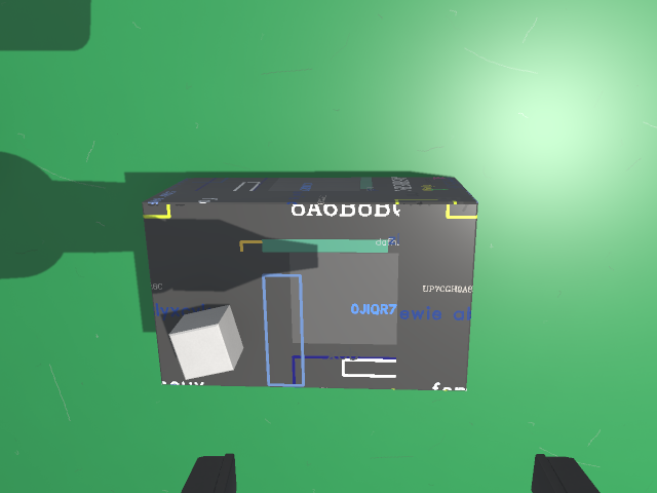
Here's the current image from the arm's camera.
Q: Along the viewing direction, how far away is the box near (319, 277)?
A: approx. 25.0 centimetres
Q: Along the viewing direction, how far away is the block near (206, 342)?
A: approx. 23.7 centimetres
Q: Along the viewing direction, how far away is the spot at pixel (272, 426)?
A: approx. 35.1 centimetres
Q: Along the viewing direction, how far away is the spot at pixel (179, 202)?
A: approx. 24.5 centimetres
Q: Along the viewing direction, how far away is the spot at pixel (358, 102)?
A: approx. 29.2 centimetres
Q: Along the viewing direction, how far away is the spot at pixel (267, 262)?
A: approx. 24.9 centimetres
